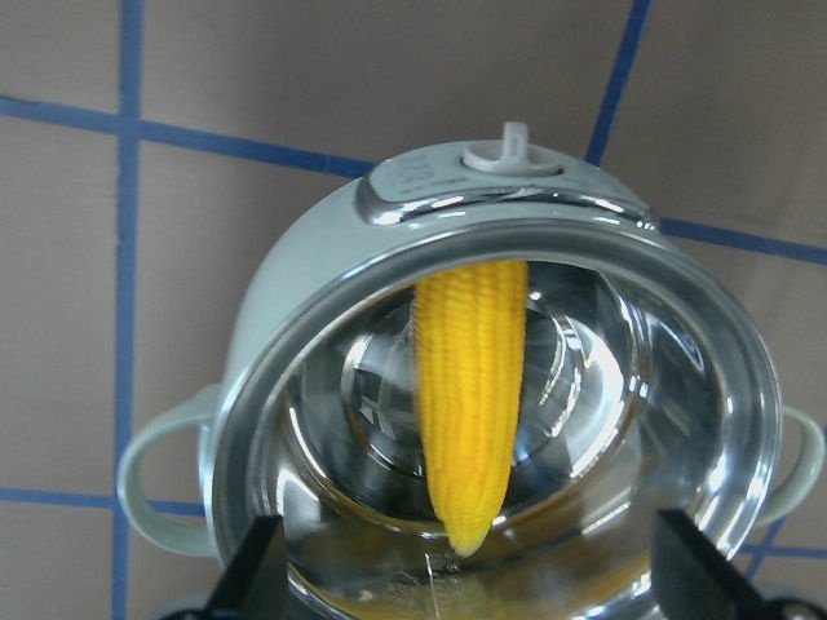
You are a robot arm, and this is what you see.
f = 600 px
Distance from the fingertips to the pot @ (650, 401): seventeen centimetres.
